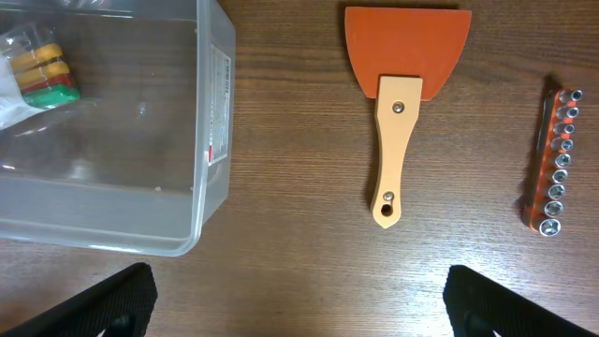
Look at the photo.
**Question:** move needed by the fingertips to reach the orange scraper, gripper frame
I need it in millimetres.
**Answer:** right by 88, up by 62, forward by 194

